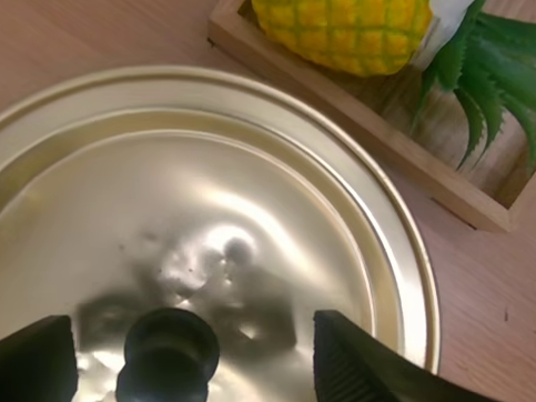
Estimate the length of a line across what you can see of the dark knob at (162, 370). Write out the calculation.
Physical span ≈ 2.2 cm
Opposite edges: (125, 362), (209, 380)
Span in pixels = √((209 - 125)² + (380 - 362)²) = 86 px
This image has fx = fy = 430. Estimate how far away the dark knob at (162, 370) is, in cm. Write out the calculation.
Depth = focal length · physical span / span in pixels = 430 · 2.2 / 86 = 11.0 cm
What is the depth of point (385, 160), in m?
0.20
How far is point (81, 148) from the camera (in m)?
0.13
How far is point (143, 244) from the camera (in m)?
0.13
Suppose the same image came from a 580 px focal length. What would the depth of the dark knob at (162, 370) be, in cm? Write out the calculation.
Depth = focal length · physical span / span in pixels = 580 · 2.2 / 86 = 14.8 cm
